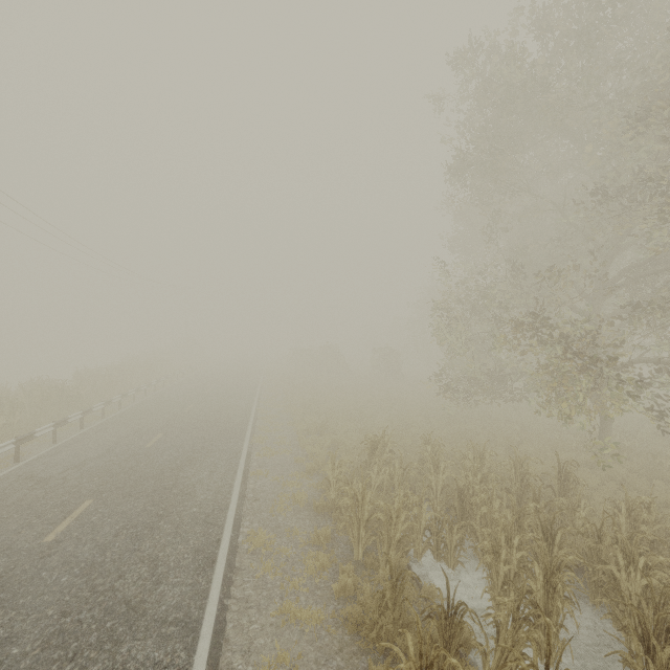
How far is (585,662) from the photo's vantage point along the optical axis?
17.4ft

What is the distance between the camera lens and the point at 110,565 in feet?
20.9

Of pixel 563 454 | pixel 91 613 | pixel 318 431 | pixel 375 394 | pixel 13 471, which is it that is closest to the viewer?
pixel 91 613

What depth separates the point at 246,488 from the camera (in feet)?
33.1

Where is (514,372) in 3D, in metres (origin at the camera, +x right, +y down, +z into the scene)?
(8.38, 1.73, 15.63)

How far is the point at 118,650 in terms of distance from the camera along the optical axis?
4723 mm

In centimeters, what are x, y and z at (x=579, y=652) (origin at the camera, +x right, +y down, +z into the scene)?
(397, 516, 544)

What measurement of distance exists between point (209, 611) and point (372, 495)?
4.77 m

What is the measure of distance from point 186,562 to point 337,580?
2.97 metres

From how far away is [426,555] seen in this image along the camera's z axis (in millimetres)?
7734

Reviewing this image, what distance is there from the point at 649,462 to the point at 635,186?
10264 mm

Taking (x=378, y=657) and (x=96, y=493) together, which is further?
(x=96, y=493)

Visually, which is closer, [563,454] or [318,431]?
[563,454]

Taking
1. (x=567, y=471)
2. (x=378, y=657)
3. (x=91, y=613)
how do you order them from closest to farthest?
1. (x=378, y=657)
2. (x=91, y=613)
3. (x=567, y=471)

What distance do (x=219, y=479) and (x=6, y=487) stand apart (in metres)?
5.80

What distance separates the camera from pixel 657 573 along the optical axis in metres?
5.24

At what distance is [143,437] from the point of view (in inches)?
548

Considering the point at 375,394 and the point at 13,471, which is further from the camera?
the point at 375,394

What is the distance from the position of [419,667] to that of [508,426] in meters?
14.5

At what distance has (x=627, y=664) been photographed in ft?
14.5

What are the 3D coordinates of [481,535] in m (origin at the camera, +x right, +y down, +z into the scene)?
(3.26, 4.48, 7.48)

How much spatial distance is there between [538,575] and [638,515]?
3417 mm
